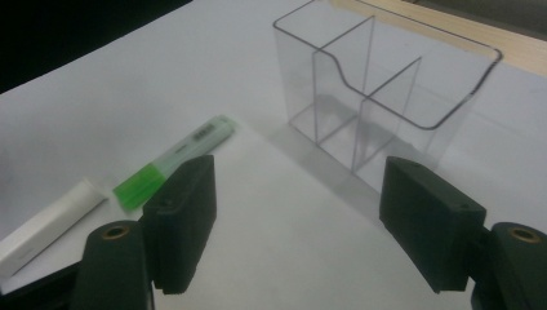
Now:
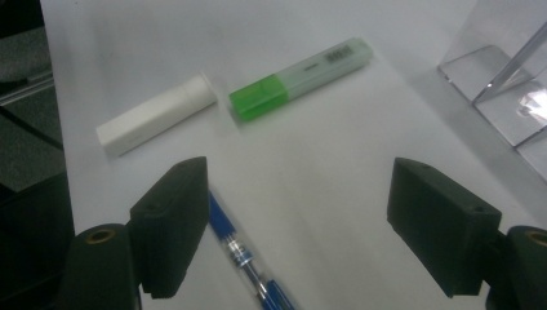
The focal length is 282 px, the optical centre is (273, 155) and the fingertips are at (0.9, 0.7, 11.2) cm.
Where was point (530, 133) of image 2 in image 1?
[361, 157]
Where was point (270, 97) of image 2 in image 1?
[149, 183]
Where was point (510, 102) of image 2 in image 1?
[345, 136]
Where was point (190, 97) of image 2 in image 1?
[75, 202]
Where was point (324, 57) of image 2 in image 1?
[192, 138]
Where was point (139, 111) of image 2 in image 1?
[27, 227]
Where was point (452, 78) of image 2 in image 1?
[299, 127]
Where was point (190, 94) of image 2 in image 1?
[75, 200]
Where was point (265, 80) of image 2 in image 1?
[143, 170]
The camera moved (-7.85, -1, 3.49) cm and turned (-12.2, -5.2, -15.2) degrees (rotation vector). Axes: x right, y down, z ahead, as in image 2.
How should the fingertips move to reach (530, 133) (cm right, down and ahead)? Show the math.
Same point in image 1: (361, 157)
Lens distortion: small
With the camera's turn undone = (361, 157) rotated by (12.2, 5.2, 15.2) degrees = (395, 124)
Parallax in x = 395 - 530 = -135 px
Pixels from centre = 395 - 273 = 122 px
Depth = (focal length · move right - pixels from centre · move ahead) / parallax = (282 · (-7.85) - 122 · 3.49) / (-135) = (-2213.7 - 425.78) / (-135) = -2639.48 / (-135) = 19.6 cm
Right of the camera ≈ 18.1 cm
Down from the camera ≈ -1.5 cm
From the fingertips = (right, down, depth) - fingertips = (18.1, -1.5, 19.6) - (0.9, 0.7, 11.2) = (17.2, -2.2, 8.4) cm
If I closed now, would that point be between the fingertips? no
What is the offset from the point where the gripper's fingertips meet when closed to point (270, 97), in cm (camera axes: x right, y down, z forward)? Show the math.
Same point in image 1: (149, 183)
Lens distortion: small
With the camera's turn undone = (149, 183) rotated by (12.2, 5.2, 15.2) degrees = (182, 94)
Parallax in x = 182 - 270 = -88 px
Pixels from centre = 182 - 273 = -91 px
Depth = (focal length · move right - pixels from centre · move ahead) / parallax = (282 · (-7.85) - (-91) · 3.49) / (-88) = (-2213.7 - (-317.59)) / (-88) = -1896.11 / (-88) = 21.5 cm
Right of the camera = (x - centre x) · depth / focal length = (270 - 273) · 21.5 / 282 = -0.2 cm
Down from the camera = (y - centre y) · depth / focal length = (97 - 155) · 21.5 / 282 = -4.4 cm
From the fingertips = (right, down, depth) - fingertips = (-0.2, -4.4, 21.5) - (0.9, 0.7, 11.2) = (-1.1, -5.1, 10.3) cm
If I closed now, would that point be between the fingertips? no
